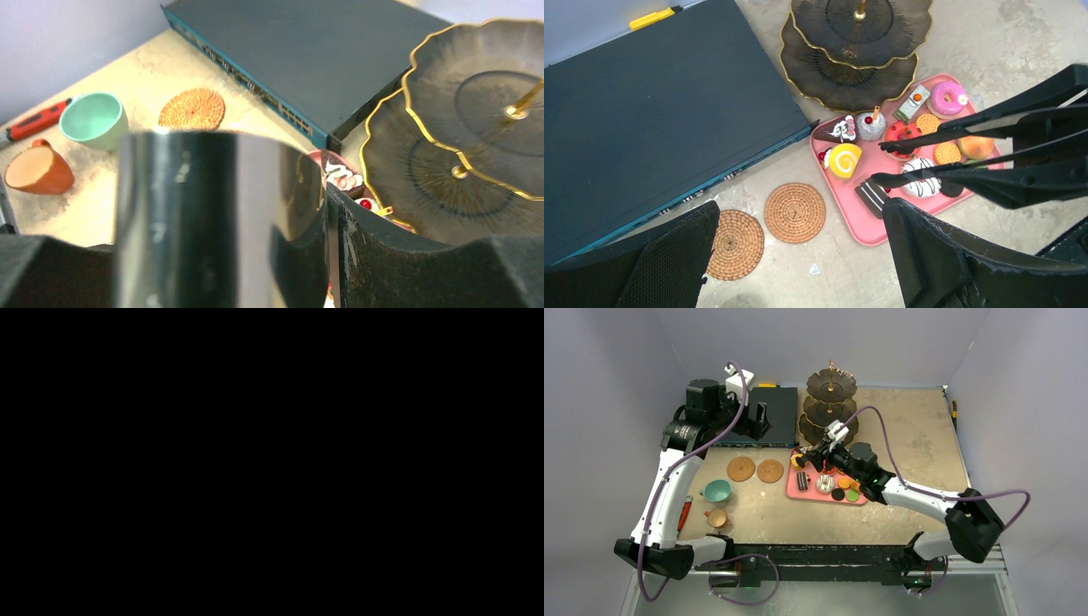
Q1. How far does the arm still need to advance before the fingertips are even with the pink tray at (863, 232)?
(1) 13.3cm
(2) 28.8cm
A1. 1

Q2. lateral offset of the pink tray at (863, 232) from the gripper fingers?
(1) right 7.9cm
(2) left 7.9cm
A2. 1

